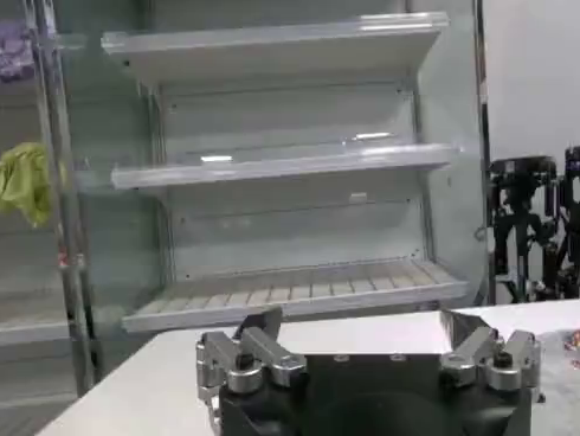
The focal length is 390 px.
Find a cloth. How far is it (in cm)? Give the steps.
Position in the image: (20, 170)
Edges: (16, 147), (23, 216)
Apparent span = √((23 - 16)² + (216 - 147)²) = 69 px
Physical span ≈ 16.5 cm
Distance = focal length × physical span / apparent span = 390 × 16.5 / 69 = 93.3 cm
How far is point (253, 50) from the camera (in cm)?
107.6
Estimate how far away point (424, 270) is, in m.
1.24
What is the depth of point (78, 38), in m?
0.95
